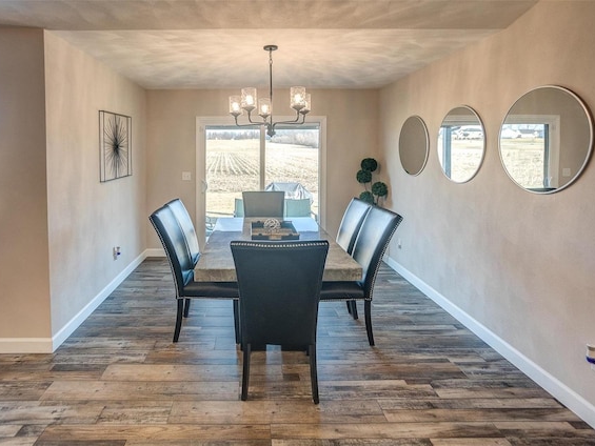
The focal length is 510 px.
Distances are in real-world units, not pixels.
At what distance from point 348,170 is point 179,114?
91.5 inches

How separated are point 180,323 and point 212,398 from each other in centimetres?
92

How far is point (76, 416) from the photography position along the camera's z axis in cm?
266

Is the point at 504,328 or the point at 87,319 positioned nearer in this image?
the point at 504,328

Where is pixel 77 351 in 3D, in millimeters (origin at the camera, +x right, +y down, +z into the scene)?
(-1530, 897, 3521)

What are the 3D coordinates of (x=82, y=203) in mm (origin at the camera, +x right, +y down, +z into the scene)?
(-1774, -161, 4182)

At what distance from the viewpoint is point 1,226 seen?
11.3ft

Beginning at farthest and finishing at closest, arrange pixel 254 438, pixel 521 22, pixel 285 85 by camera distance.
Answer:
pixel 285 85 → pixel 521 22 → pixel 254 438

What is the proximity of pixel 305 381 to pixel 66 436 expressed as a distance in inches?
52.2

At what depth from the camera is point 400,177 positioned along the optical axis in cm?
587

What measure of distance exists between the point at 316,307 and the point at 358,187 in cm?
418

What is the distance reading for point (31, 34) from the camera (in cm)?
332

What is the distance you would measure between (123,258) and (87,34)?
8.85 ft

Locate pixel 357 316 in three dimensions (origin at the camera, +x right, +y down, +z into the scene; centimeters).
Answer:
(51, 79, 428)

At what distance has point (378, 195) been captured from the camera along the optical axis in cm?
632

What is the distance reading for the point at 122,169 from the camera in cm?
543

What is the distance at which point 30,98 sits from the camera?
11.0 feet

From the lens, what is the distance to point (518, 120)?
10.5 feet

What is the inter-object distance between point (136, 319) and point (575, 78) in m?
3.57

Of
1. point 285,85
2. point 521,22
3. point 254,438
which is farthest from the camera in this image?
point 285,85

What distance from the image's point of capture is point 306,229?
4367 mm

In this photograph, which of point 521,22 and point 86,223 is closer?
point 521,22

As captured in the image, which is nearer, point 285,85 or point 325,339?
point 325,339
